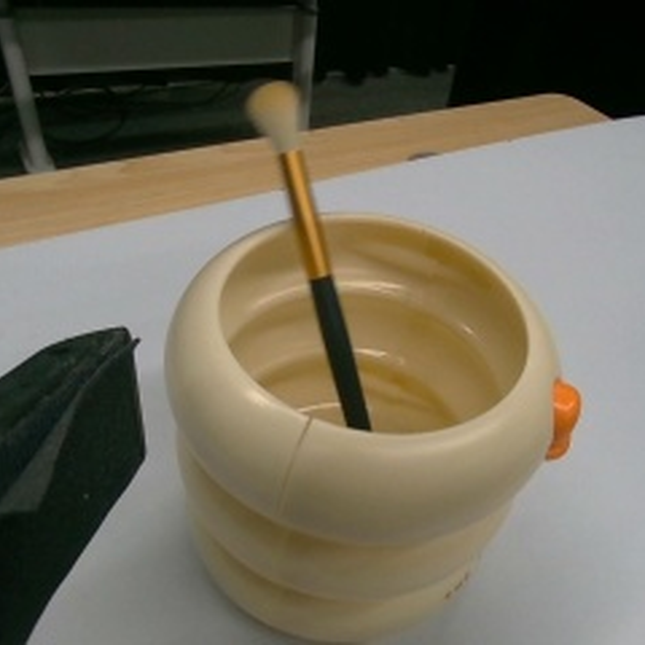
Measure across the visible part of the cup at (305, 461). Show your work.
Real span ≈ 12.5 cm
Edge pixels: (216, 582), (466, 245)
Span in the image = √((466 − 216)² + (582 − 245)²) = 420 px
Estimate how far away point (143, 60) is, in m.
1.468
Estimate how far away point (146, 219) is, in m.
0.321
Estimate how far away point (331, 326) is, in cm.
14.9
